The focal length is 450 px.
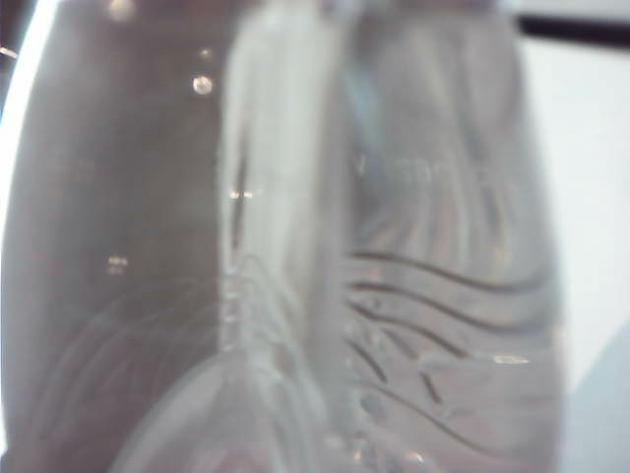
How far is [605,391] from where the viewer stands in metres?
0.16

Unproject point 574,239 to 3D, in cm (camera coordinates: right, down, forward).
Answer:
(9.2, 0.1, 16.5)

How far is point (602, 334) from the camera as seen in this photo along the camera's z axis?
0.16 m

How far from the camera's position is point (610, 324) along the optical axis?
153 mm

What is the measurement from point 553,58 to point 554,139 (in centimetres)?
3.0

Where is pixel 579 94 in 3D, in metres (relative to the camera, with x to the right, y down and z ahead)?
(0.091, -0.051, 0.160)

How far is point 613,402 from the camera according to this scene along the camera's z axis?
0.15m

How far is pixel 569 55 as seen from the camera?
16.3cm

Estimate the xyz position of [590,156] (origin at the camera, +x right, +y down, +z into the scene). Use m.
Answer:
(0.093, -0.028, 0.157)

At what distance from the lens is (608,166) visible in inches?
5.90

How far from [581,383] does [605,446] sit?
22mm

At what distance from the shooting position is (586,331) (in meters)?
0.16

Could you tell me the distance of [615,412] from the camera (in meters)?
0.15

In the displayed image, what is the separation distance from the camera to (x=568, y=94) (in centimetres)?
16.4
